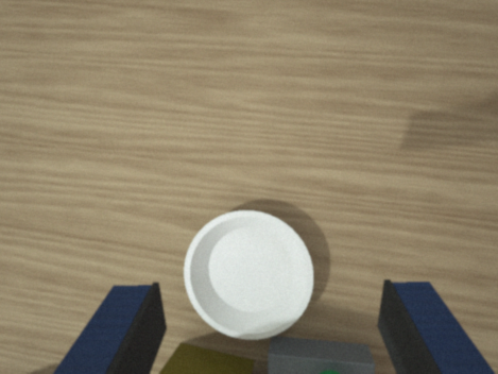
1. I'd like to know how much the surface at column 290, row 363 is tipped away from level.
0 degrees
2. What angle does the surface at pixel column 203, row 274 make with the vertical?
41 degrees
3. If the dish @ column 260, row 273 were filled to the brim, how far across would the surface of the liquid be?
78 mm
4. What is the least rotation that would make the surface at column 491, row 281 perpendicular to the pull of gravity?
0 degrees
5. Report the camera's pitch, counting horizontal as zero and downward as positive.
79 degrees
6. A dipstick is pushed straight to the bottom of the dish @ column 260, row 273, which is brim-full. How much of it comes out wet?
12 mm
